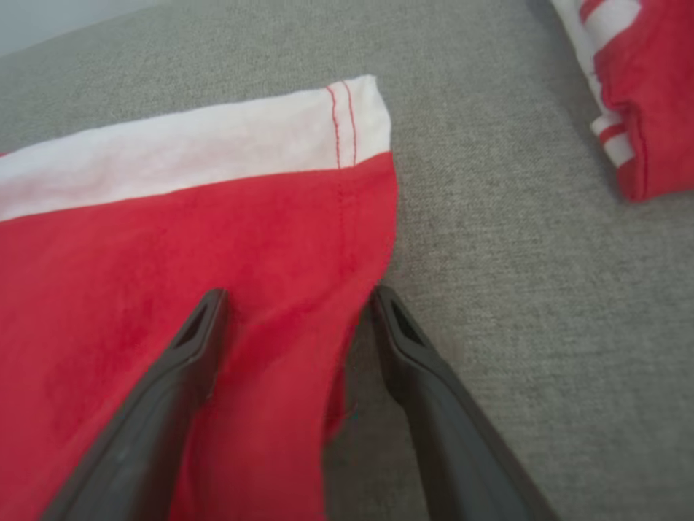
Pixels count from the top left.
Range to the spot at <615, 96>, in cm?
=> Close to 9 centimetres.
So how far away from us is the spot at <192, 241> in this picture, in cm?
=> Roughly 11 centimetres.
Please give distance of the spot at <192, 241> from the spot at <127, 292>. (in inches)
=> Around 1 inch.
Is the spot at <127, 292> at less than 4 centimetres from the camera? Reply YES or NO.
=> NO
